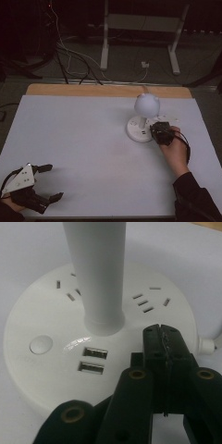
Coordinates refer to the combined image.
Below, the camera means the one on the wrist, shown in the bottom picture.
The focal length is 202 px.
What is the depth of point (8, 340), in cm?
11.1
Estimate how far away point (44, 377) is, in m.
0.103
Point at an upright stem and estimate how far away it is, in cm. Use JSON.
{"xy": [96, 277], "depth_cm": 8.3}
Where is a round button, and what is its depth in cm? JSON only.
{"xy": [41, 345], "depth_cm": 11.1}
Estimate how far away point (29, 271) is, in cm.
17.8
